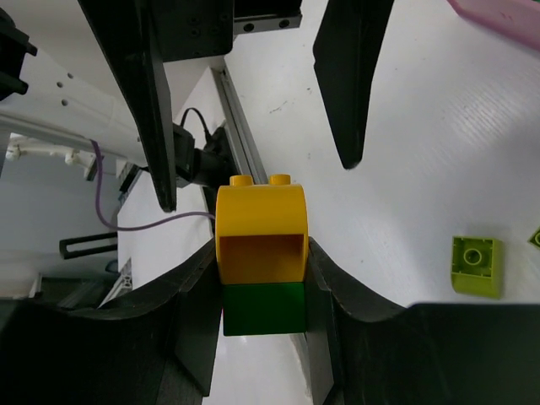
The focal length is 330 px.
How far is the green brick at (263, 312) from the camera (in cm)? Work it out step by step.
Physical span ≈ 1.9 cm
Edges: (263, 284), (264, 333)
Span in pixels = √((264 − 263)² + (333 − 284)²) = 49 px
Distance = focal length × physical span / span in pixels = 330 × 1.9 / 49 = 12.8 cm
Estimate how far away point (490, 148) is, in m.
0.287
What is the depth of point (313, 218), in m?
0.431
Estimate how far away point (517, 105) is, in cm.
27.8
